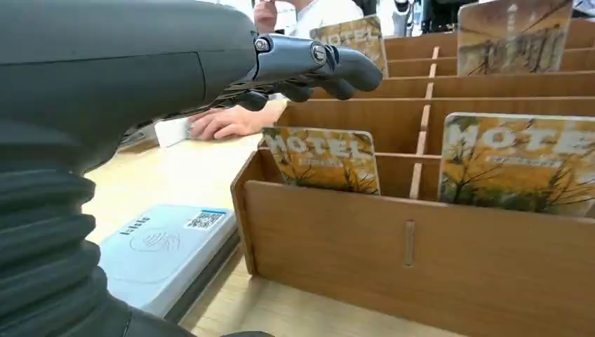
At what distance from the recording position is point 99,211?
297mm

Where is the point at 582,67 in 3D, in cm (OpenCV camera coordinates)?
(16.2, -6.0, 17.3)

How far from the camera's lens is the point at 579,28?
0.188 metres

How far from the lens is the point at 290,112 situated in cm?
22.0

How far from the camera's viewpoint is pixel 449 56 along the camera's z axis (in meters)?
0.216

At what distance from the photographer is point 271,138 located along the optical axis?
142 mm

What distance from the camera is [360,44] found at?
203 mm

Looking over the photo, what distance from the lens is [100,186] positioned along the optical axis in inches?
14.08

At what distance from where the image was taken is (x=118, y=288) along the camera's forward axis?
156mm
